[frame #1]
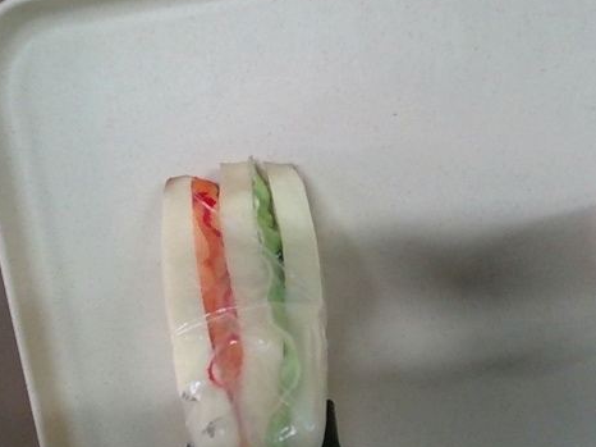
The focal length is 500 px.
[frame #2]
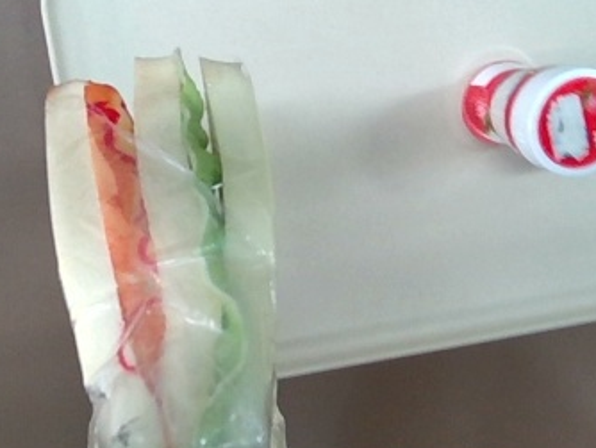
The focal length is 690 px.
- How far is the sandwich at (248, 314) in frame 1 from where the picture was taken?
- 0.148 m
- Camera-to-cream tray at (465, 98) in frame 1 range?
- 0.180 m
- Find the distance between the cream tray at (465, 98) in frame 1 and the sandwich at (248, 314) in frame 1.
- 0.109 m
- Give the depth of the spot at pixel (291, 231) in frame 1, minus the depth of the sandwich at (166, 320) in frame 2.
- 0.027 m
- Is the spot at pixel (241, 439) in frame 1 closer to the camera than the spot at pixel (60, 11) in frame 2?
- Yep
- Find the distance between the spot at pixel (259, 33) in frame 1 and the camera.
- 0.184 m
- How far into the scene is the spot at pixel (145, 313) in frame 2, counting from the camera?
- 0.144 m
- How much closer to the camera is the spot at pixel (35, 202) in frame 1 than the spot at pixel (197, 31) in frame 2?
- 0.176 m
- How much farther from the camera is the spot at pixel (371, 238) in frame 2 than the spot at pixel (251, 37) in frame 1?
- 0.243 m
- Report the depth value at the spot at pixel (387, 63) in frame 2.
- 0.399 m
